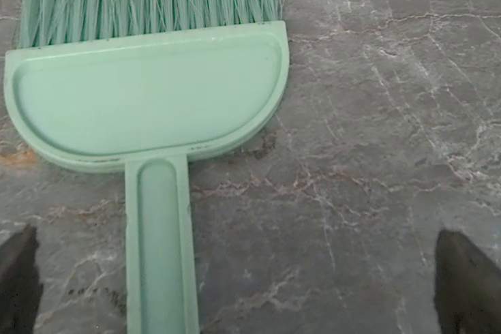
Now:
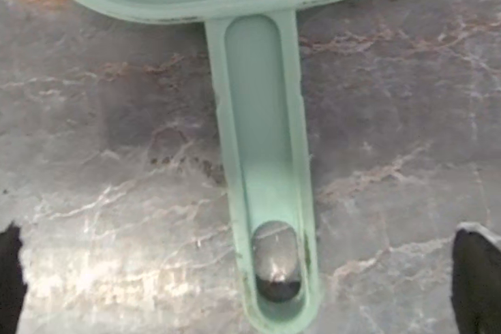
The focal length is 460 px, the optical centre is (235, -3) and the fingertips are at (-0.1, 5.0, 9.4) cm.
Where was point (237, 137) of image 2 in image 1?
[139, 257]
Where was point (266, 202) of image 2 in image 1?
[159, 318]
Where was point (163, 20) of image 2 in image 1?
[97, 166]
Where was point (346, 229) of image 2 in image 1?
out of view
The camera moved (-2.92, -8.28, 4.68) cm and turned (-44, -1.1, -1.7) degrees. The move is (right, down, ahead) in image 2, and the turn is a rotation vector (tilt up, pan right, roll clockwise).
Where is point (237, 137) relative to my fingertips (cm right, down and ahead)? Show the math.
Match in image 1: (139, 257)
Lens distortion: small
Corrected for the turn = (139, 257) rotated by (44, 1.1, 1.7) degrees = (156, -125)
Parallax in y = -125 - 137 = -262 px
Pixels from centre = -125 - (-3) = -122 px
Depth = (focal length × move down - pixels from centre × move ahead) / parallax = (460 × (-8.28) - (-122) × 4.68) / (-262) = (-3808.8 - (-570.96)) / (-262) = -3237.84 / (-262) = 12.4 cm
Right of the camera ≈ 0.0 cm
Down from the camera ≈ 3.5 cm
Offset = (right, down, depth) - fingertips = (0.0, 3.5, 12.4) - (-0.1, 5.0, 9.4) = (0.1, -1.5, 3.0) cm
Would the fingertips close on that exact spot? no
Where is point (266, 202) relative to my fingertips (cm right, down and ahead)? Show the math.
Match in image 1: (159, 318)
Lens distortion: small
Corrected for the turn = (159, 318) rotated by (44, 1.1, 1.7) degrees = (177, -79)
Parallax in y = -79 - 202 = -281 px
Pixels from centre = -79 - (-3) = -76 px
Depth = (focal length × move down - pixels from centre × move ahead) / parallax = (460 × (-8.28) - (-76) × 4.68) / (-281) = (-3808.8 - (-355.68)) / (-281) = -3453.12 / (-281) = 12.3 cm
Right of the camera ≈ 0.8 cm
Down from the camera ≈ 5.1 cm
Offset = (right, down, depth) - fingertips = (0.8, 5.1, 12.3) - (-0.1, 5.0, 9.4) = (0.9, 0.1, 2.9) cm
Would the fingertips close on that exact spot? no
